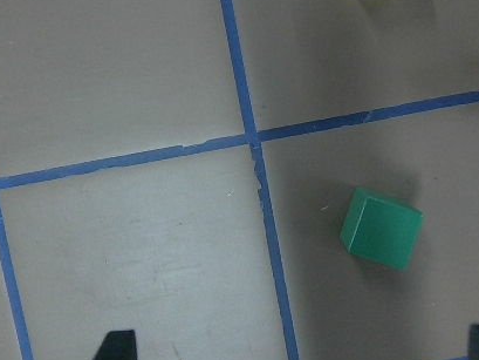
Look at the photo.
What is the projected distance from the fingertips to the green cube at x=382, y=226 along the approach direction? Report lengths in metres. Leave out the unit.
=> 0.273
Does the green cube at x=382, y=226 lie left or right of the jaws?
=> right
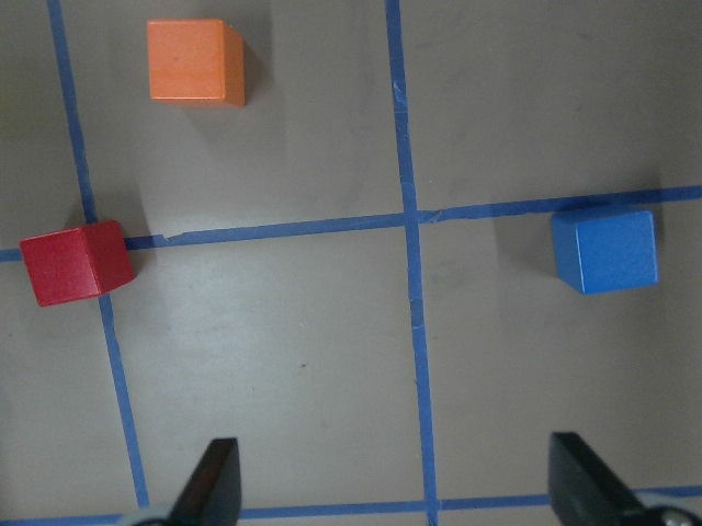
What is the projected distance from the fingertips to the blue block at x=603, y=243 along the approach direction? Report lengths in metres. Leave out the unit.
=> 0.171
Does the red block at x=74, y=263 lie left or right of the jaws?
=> left
